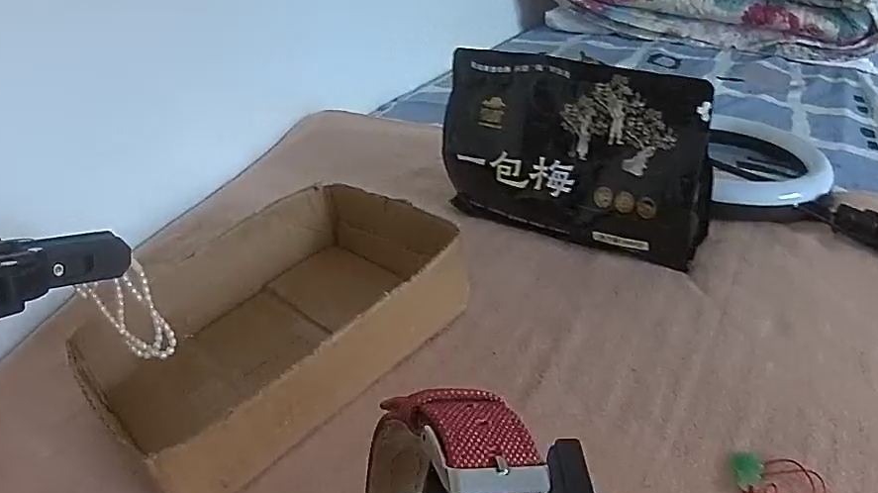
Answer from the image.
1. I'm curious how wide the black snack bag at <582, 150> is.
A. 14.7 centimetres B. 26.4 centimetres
A.
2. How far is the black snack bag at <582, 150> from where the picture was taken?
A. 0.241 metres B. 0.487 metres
B.
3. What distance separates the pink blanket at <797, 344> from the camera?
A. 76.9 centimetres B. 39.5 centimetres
B.
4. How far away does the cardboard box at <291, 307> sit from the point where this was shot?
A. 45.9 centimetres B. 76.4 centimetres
A.
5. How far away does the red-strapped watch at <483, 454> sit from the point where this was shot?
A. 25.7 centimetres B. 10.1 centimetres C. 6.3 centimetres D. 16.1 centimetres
B.
